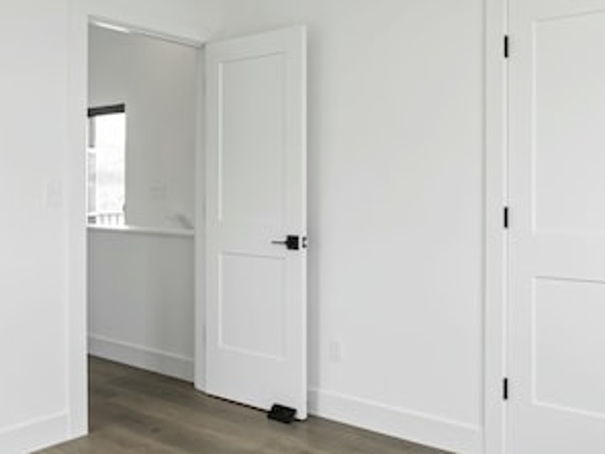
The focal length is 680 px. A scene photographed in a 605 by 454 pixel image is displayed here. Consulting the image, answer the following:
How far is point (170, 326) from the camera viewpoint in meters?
4.80

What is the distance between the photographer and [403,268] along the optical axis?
11.1 ft

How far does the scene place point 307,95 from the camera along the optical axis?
12.3 feet

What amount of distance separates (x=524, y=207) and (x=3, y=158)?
2.43m

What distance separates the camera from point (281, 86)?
12.2 feet

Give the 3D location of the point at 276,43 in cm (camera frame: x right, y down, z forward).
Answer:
(-13, -100, 372)

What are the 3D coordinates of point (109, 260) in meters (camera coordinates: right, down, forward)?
(-1.40, 0.24, 5.30)

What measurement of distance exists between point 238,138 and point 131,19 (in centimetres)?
85

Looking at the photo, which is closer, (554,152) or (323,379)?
(554,152)

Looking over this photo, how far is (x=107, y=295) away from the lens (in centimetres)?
531

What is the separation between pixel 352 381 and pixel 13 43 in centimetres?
236

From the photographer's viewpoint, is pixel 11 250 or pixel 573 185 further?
pixel 11 250

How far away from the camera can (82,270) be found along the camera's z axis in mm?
3669

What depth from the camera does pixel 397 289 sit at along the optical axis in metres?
3.42

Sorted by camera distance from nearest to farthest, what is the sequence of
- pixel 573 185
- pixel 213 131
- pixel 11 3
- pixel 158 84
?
pixel 573 185, pixel 11 3, pixel 213 131, pixel 158 84

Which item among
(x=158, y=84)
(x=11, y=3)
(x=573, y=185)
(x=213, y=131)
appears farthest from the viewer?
(x=158, y=84)

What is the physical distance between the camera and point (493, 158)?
2973mm

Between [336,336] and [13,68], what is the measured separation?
2072mm

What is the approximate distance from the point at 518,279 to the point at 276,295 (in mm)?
1411

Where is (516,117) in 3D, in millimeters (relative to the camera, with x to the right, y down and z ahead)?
(947, -484, 2904)

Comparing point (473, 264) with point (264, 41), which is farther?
point (264, 41)

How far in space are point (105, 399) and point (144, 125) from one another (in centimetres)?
200

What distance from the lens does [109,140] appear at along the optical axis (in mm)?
5681
